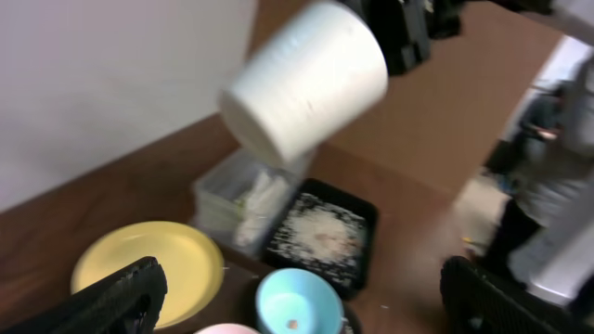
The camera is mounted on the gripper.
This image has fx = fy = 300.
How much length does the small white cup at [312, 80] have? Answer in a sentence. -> Along its longest axis, the small white cup at [312, 80] measures 10.5 cm.
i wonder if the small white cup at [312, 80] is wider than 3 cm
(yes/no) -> yes
